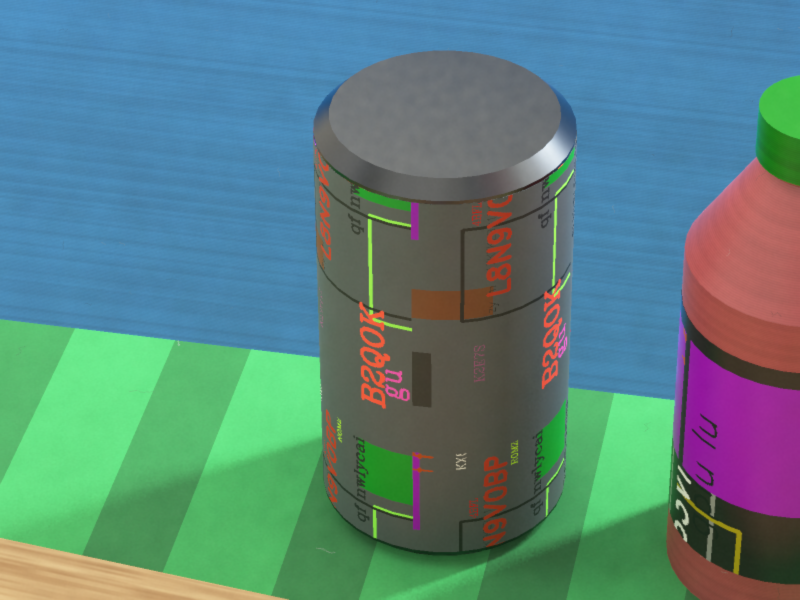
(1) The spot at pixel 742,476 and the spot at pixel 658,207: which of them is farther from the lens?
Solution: The spot at pixel 658,207.
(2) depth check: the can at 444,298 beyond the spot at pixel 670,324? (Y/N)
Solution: N.
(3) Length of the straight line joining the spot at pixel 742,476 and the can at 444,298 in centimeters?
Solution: 8.7 centimeters.
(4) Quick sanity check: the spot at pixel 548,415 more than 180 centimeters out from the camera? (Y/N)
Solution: N.
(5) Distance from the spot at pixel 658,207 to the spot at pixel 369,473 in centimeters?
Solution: 36.7 centimeters.
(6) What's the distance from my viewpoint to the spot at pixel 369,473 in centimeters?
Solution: 76.9 centimeters.
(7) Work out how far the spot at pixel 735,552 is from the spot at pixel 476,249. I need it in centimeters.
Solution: 10.7 centimeters.
